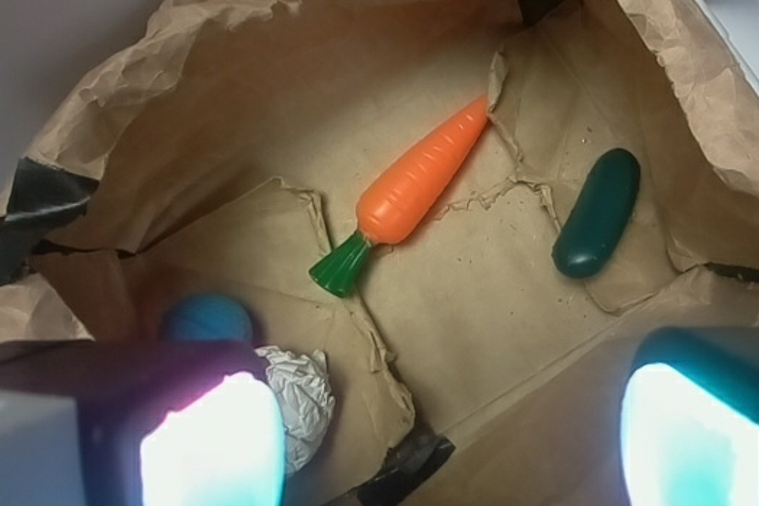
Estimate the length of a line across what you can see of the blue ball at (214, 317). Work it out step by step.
True size ≈ 3.5 cm
Opposite edges: (166, 316), (251, 319)
Size in pixels = √((251 − 166)² + (319 − 316)²) = 85 px
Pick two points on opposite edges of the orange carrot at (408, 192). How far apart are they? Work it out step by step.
True size ≈ 11.0 cm
Opposite edges: (318, 283), (487, 114)
Size in pixels = √((487 − 318)² + (283 − 114)²) = 239 px
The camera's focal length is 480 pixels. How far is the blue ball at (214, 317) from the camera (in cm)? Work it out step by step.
Depth = focal length × true size / size in pixels = 480 × 3.5 / 85 = 19.8 cm
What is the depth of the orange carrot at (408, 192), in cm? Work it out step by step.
Depth = focal length × true size / size in pixels = 480 × 11.0 / 239 = 22.1 cm
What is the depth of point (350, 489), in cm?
20.9
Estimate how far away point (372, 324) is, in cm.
21.9
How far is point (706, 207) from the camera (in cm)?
17.2
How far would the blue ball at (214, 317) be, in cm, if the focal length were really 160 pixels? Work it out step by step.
Depth = focal length × true size / size in pixels = 160 × 3.5 / 85 = 6.6 cm
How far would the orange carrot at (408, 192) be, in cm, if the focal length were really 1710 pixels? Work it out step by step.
Depth = focal length × true size / size in pixels = 1710 × 11.0 / 239 = 78.7 cm
